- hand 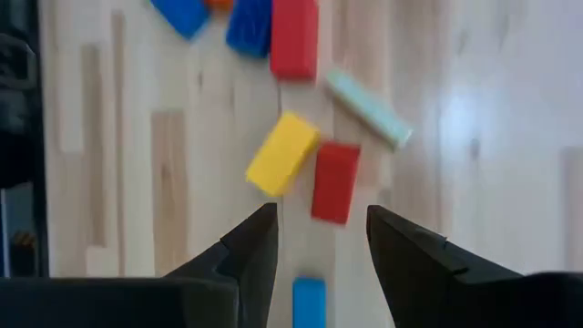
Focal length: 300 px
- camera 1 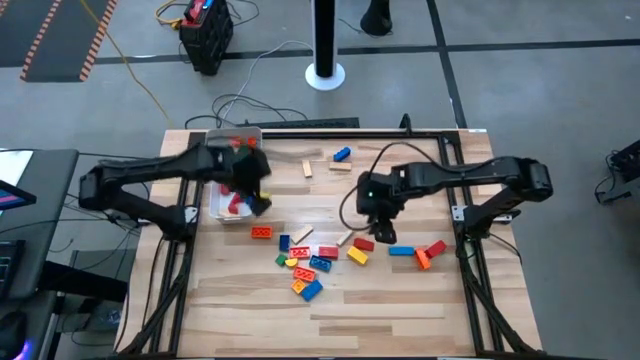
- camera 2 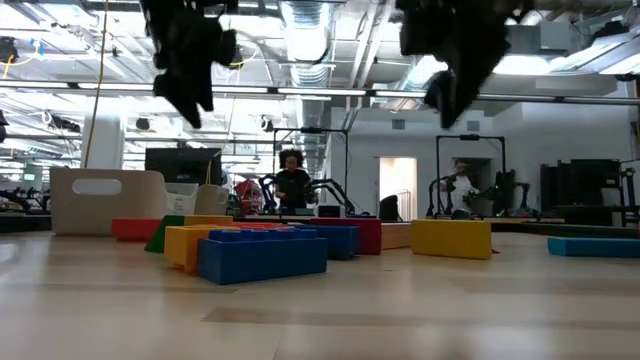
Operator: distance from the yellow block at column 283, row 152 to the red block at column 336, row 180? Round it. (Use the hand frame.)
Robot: Measured in 3D, the distance from the yellow block at column 283, row 152 to the red block at column 336, row 180 is 4 cm.
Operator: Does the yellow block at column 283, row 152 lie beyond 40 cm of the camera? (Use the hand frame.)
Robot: No
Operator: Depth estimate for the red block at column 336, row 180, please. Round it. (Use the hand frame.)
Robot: The scene depth at the red block at column 336, row 180 is 22 cm.
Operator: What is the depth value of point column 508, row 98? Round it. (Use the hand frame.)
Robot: The image puts point column 508, row 98 at a depth of 20 cm.
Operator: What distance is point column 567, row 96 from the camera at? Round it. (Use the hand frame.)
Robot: The range from the camera to point column 567, row 96 is 20 cm.
